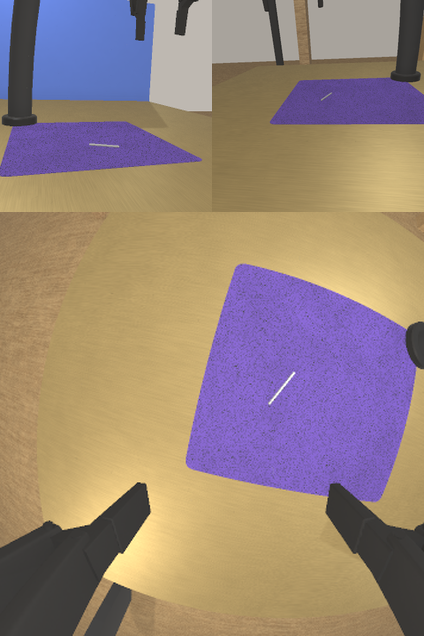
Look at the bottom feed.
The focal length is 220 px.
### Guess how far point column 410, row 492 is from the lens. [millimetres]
285 mm.

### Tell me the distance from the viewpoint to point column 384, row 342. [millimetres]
256 mm.

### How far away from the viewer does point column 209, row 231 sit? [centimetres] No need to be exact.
26 cm.

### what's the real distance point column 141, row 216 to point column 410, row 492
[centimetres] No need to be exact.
76 cm.

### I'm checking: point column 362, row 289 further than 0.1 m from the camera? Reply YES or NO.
YES.

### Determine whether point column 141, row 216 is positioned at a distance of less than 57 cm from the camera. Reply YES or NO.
YES.

